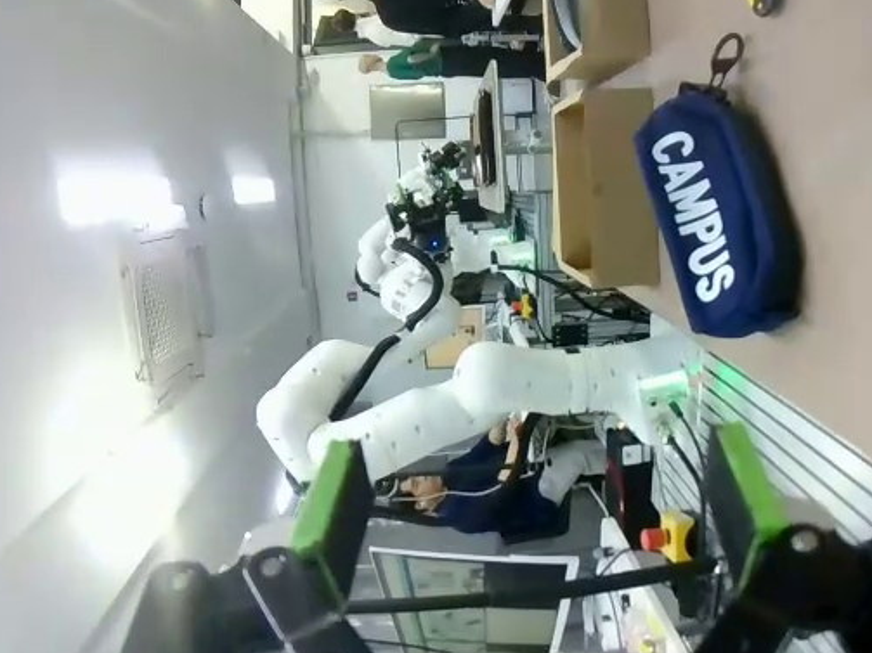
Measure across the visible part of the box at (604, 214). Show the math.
Actual span ≈ 23.4 cm
Edges: (603, 89), (606, 286)
Span in pixels = √((606 − 603)² + (286 − 89)²) = 197 px
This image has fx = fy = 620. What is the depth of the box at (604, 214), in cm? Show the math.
Depth = focal length × actual span ÷ span in pixels = 620 × 23.4 ÷ 197 = 73.6 cm
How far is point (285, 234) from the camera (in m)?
5.351
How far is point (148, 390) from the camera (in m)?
2.676
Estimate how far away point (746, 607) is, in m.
0.083
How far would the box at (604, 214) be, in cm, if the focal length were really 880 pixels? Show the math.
Depth = focal length × actual span ÷ span in pixels = 880 × 23.4 ÷ 197 = 104.5 cm
